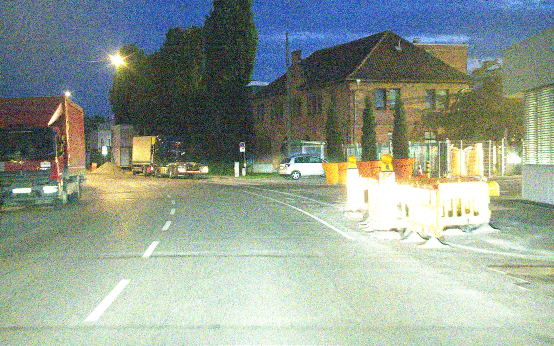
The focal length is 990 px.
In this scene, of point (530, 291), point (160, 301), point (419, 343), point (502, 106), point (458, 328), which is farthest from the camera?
point (502, 106)

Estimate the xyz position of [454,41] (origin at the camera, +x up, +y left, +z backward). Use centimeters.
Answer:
(1019, -1437, -7936)

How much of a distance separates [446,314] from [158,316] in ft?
9.22

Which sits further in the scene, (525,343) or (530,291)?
(530,291)

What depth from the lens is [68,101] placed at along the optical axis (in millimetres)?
31550

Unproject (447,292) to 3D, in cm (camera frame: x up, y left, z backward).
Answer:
(-140, -198, -1134)

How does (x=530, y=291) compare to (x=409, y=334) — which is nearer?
(x=409, y=334)

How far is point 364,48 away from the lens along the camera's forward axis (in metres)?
77.0

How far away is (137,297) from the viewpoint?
1082 cm

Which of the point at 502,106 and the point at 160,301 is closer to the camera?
the point at 160,301

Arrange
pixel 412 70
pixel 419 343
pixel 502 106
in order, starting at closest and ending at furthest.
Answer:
1. pixel 419 343
2. pixel 502 106
3. pixel 412 70

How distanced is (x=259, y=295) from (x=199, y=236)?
826 centimetres

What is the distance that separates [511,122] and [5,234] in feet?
168

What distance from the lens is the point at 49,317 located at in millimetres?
9530

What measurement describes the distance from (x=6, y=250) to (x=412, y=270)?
7.57 m

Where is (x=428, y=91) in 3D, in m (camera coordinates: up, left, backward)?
(5.59, -11.09, -71.66)

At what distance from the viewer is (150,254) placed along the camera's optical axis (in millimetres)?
15770

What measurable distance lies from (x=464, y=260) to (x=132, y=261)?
16.6ft

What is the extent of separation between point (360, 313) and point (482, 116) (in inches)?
2360

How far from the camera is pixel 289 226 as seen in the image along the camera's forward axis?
22.0 metres

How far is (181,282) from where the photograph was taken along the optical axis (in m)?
12.0

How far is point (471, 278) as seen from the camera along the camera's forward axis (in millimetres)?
12758

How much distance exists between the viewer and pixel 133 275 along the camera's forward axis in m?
13.0
